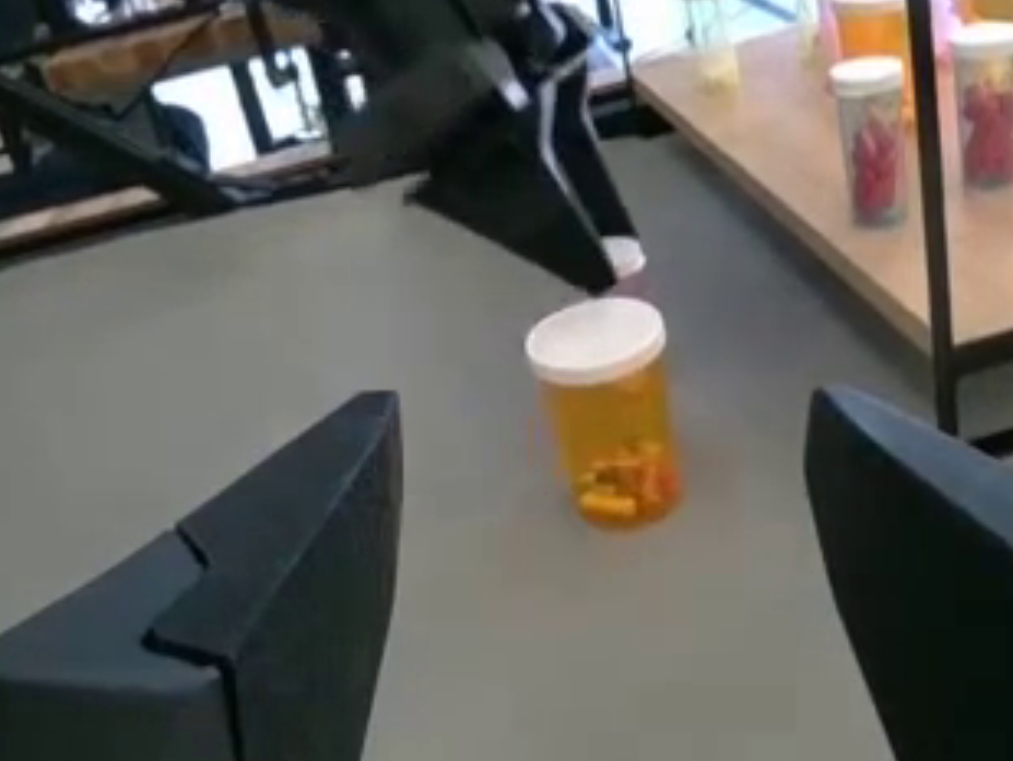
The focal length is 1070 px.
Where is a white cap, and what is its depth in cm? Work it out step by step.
Location: (595, 339)
Edges: (531, 361), (664, 323)
Span in the image = sqrt((664 - 531)^2 + (361 - 323)^2) = 138 px
True span: about 4.4 cm
Distance = focal length * true span / span in the image = 1070 * 4.4 / 138 = 34.1 cm
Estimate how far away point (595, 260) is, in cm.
37.1
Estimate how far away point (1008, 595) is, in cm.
7.4
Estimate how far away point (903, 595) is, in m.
0.089
